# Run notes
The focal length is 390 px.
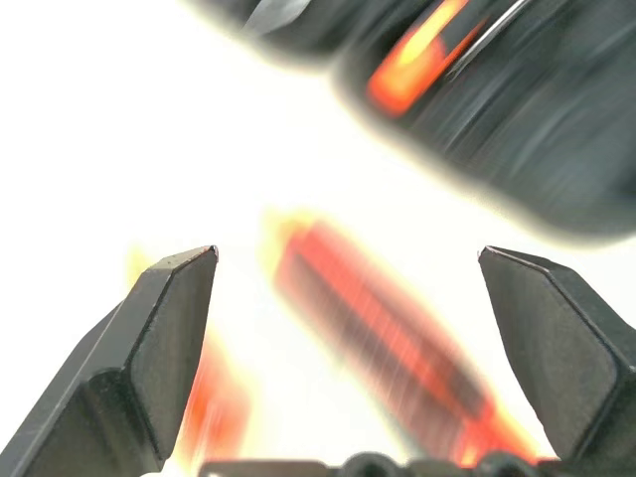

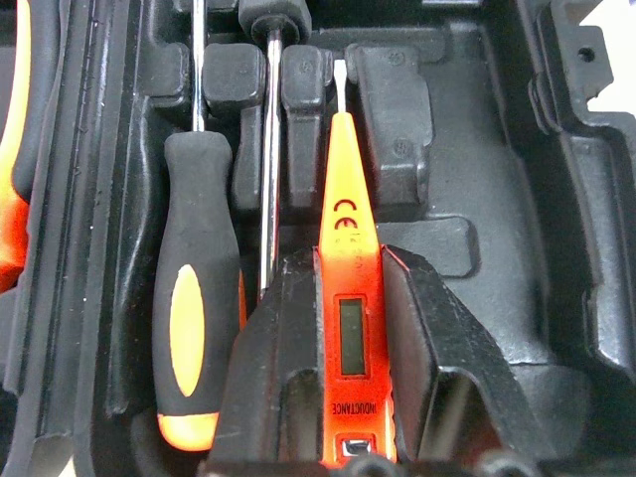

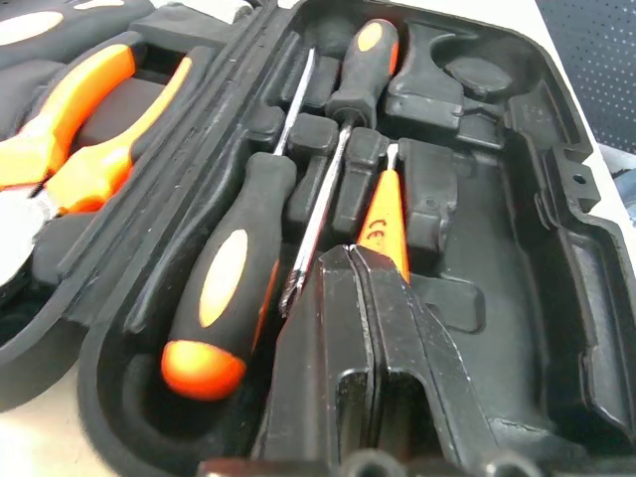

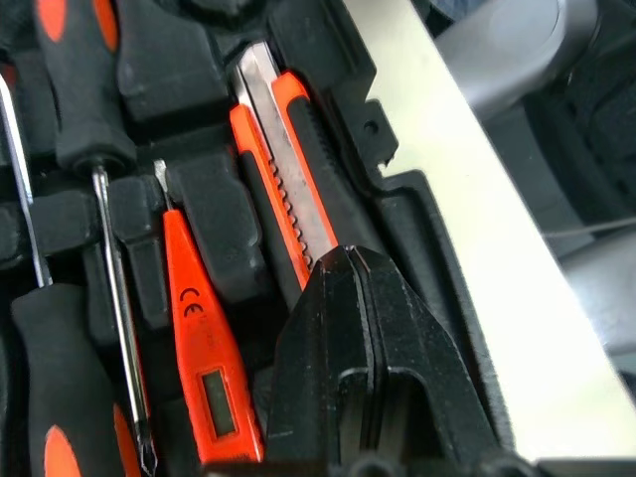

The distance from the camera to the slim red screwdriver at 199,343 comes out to 111 millimetres.
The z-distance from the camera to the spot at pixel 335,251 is 95 millimetres.
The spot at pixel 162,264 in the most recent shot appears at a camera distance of 120 millimetres.
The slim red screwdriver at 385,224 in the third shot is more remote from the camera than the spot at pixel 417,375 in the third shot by 65 millimetres.
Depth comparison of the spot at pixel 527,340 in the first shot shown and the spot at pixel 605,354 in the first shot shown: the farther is the spot at pixel 527,340 in the first shot shown.
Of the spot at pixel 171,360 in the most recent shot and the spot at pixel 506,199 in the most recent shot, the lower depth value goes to the spot at pixel 171,360 in the most recent shot.
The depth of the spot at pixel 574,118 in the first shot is 166 millimetres.
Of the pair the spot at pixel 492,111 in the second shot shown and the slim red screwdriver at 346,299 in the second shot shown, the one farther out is the spot at pixel 492,111 in the second shot shown.
